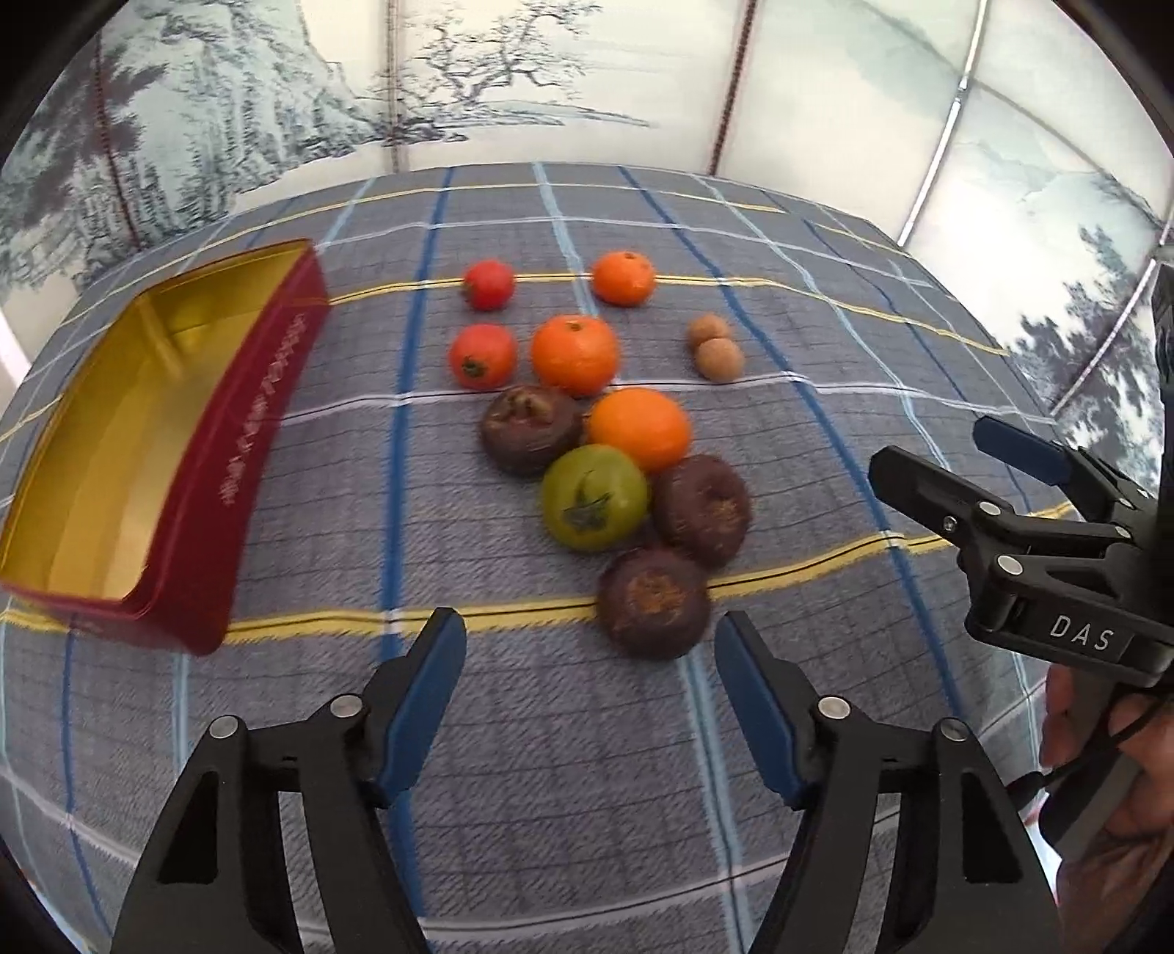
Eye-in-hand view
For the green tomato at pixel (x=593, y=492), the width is 4 centimetres.
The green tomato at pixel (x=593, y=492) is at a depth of 14 centimetres.
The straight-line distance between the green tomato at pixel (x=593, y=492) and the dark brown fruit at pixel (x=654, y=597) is 4 centimetres.
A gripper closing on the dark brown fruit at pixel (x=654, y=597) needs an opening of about 4 centimetres.
